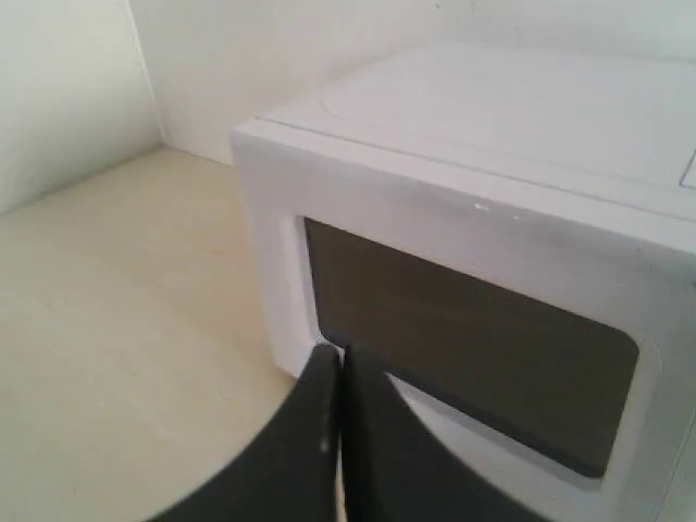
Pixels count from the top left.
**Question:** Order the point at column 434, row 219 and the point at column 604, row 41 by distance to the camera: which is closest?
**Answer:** point at column 434, row 219

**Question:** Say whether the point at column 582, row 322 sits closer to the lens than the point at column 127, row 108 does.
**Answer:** yep

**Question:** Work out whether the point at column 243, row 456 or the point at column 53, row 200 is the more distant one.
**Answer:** point at column 53, row 200

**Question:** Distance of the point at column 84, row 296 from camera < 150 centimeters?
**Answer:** yep

